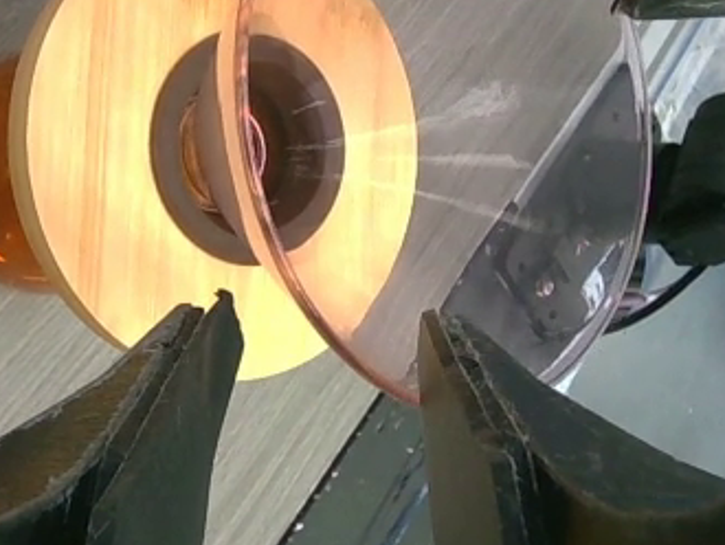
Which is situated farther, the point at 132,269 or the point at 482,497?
the point at 132,269

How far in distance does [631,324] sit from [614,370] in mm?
34

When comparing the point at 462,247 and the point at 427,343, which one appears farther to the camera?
the point at 462,247

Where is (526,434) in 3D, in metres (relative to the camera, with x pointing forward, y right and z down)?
(0.090, 0.017, 0.016)

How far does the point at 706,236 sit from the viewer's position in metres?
0.457

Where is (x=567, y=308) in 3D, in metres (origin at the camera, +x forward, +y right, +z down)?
(0.189, 0.044, 0.008)

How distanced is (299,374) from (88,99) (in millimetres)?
246

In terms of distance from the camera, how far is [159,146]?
7.92 inches

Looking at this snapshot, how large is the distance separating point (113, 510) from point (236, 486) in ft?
1.088

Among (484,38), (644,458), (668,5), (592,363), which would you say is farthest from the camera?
(592,363)

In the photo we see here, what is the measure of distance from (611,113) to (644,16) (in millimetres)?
25

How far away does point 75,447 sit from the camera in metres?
0.085

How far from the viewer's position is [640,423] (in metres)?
0.633

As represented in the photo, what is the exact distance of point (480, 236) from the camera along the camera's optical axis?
20.3cm

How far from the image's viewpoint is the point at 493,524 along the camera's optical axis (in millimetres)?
88

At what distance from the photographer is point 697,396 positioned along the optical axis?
27.24 inches

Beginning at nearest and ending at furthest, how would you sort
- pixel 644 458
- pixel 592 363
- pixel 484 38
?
pixel 644 458, pixel 484 38, pixel 592 363

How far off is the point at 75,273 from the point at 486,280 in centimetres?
9.2

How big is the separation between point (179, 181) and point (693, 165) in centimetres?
33.8

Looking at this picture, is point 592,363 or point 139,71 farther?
point 592,363

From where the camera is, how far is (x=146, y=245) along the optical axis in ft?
0.657

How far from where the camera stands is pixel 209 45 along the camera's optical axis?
0.208 metres

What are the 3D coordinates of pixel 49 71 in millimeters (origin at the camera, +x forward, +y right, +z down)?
(181, -67, -43)
